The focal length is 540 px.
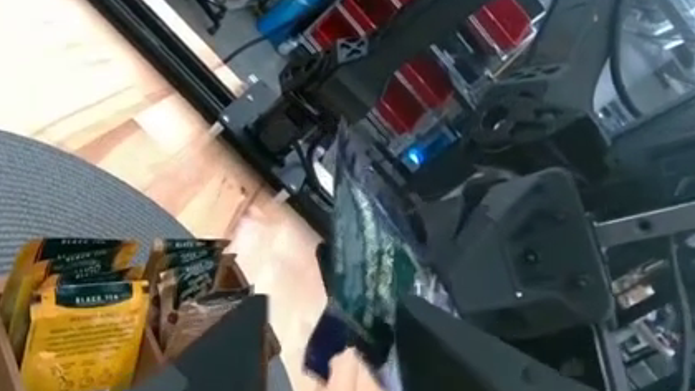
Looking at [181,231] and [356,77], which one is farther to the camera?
[356,77]

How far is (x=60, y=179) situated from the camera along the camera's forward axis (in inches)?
14.08

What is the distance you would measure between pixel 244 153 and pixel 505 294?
1.523 ft

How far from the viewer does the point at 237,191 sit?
0.557 m

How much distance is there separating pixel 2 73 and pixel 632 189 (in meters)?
0.413

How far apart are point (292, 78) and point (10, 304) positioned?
17.09 inches

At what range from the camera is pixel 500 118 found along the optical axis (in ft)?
1.132

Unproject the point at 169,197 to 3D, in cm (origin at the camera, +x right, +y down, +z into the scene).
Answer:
(-15.5, 0.2, 45.2)

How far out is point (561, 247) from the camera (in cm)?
20.8

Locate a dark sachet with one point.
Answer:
[368,264]

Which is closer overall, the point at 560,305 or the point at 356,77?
the point at 560,305

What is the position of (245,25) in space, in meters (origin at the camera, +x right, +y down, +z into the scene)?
(-0.721, -1.183, 3.759)

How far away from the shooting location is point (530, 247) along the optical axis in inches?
8.21

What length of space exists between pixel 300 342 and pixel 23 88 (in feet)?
1.012

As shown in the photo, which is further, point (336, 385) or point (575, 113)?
point (336, 385)

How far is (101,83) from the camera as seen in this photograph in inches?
18.95

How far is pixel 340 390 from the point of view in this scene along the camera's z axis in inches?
18.63

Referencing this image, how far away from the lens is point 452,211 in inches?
8.80
